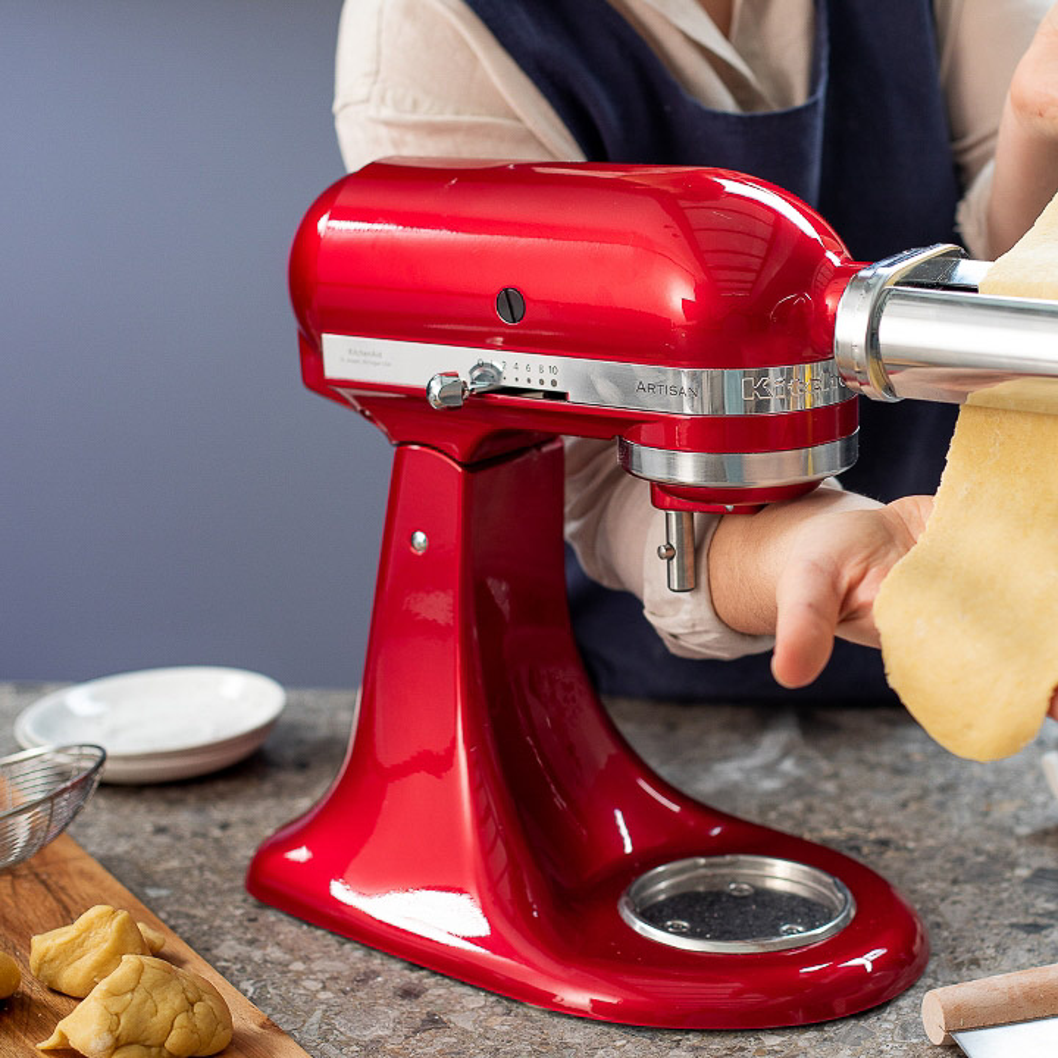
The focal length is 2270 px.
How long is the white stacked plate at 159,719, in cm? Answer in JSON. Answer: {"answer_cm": 16.1}
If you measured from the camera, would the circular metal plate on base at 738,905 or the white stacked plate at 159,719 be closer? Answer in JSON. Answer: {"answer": "circular metal plate on base"}
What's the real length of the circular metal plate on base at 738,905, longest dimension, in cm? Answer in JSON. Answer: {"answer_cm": 11.5}
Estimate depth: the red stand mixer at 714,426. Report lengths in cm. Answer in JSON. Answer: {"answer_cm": 97.9}
